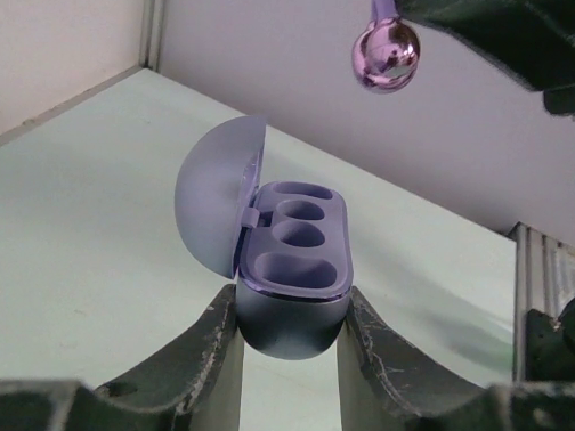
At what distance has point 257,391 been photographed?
0.073 metres

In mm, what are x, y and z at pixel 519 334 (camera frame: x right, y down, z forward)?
(310, 159, 640)

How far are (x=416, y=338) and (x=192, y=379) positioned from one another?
552 mm

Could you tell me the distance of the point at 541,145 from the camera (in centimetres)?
76.5

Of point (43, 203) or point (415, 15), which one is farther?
point (43, 203)

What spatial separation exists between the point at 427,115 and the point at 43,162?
0.574 metres

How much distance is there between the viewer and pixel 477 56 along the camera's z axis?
727 millimetres

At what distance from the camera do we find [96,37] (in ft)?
2.500

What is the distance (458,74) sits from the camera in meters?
0.751

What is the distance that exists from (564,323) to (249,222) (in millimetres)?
545

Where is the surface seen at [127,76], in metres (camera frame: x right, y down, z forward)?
(-0.275, -0.238, 0.858)

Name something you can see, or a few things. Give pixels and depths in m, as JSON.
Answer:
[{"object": "open lilac plastic charging case", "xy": [292, 302], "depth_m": 0.108}]

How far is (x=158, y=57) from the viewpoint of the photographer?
91.5 centimetres

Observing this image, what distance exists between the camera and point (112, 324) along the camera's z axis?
0.493m

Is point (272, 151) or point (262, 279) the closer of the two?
point (262, 279)

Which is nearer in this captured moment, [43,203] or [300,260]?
[300,260]

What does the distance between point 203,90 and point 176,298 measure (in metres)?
0.509

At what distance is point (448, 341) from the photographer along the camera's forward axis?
599 mm
